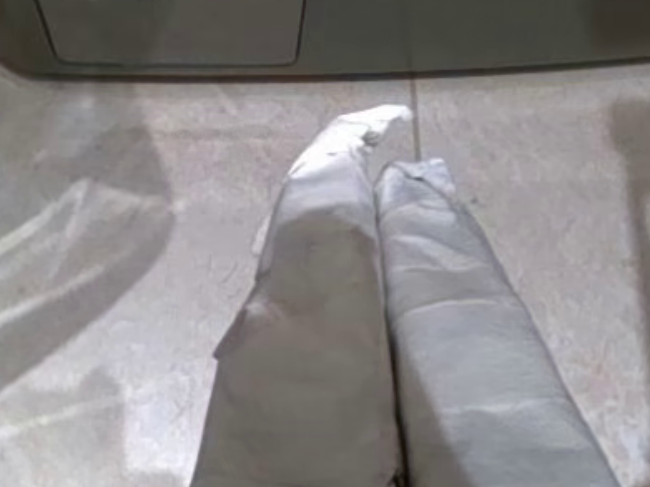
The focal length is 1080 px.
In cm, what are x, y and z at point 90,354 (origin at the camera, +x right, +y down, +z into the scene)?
(-15.4, 7.3, 70.3)

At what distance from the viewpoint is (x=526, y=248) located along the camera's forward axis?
2.465 ft

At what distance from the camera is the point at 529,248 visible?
0.75 meters

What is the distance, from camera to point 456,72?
2.558 ft

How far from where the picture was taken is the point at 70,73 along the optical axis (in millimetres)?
741

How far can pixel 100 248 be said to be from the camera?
0.72 metres

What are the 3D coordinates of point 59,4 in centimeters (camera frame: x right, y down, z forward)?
(-16.2, -14.5, 65.1)

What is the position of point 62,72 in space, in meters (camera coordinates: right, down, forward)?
(-0.181, -0.117, 0.735)

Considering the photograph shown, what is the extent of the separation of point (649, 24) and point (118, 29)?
1.150 ft

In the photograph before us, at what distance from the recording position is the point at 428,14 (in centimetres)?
68.6

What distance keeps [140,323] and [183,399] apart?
58mm

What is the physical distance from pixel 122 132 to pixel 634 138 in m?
0.36

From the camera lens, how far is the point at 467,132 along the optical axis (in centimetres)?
77.4

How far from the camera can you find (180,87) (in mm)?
764

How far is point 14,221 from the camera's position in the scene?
0.72 meters

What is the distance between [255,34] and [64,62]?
0.445 feet

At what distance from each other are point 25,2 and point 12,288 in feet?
0.62
